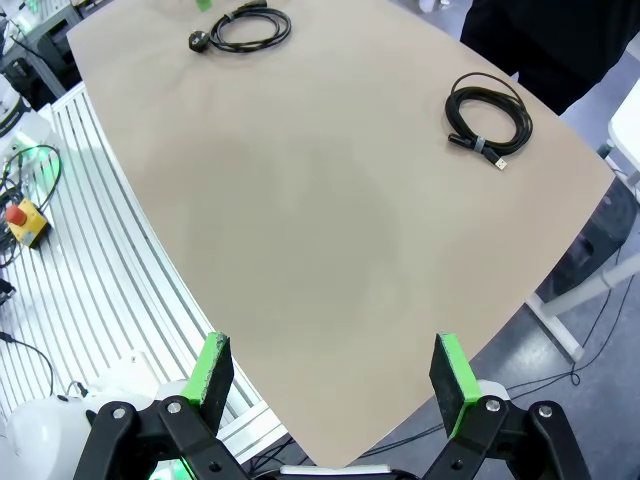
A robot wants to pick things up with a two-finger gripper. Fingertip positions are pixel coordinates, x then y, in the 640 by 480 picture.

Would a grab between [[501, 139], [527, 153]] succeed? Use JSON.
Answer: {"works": true}

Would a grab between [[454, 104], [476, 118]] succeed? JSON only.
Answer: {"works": false, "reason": "too_narrow"}

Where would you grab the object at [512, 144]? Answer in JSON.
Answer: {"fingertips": [[509, 129], [533, 143]]}

